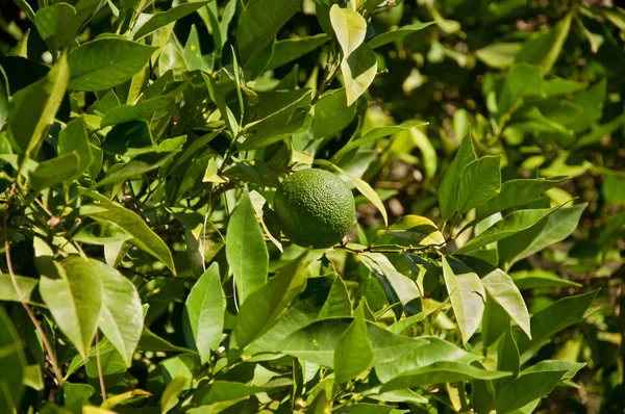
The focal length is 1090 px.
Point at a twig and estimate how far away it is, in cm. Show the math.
Pixel: (100, 367)
Edge pixels: (96, 330), (104, 400)
Apparent span = √((104 − 96)² + (400 − 330)²) = 70 px
True span ≈ 4.6 cm
Distance from the camera = focal length × true span ÷ apparent span = 1090 × 4.6 ÷ 70 = 71.6 cm
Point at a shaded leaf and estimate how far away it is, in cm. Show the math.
Pixel: (441, 376)
Edge pixels: (382, 385), (508, 372)
Apparent span = √((508 − 382)² + (385 − 372)²) = 127 px
True span ≈ 8.5 cm
Distance from the camera = focal length × true span ÷ apparent span = 1090 × 8.5 ÷ 127 = 73.0 cm
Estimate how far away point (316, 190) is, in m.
0.821
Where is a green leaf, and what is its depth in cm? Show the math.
Pixel: (329, 335)
Edge pixels: (281, 341), (428, 342)
Apparent span = √((428 − 281)² + (342 − 341)²) = 147 px
True span ≈ 10.0 cm
Distance from the camera = focal length × true span ÷ apparent span = 1090 × 10.0 ÷ 147 = 74.1 cm
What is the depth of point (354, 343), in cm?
70.1
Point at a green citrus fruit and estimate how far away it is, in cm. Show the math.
Pixel: (315, 208)
Edge pixels: (281, 183), (347, 232)
Apparent span = √((347 − 281)² + (232 − 183)²) = 82 px
True span ≈ 6.2 cm
Distance from the camera = focal length × true span ÷ apparent span = 1090 × 6.2 ÷ 82 = 82.4 cm
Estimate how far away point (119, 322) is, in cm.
67.9
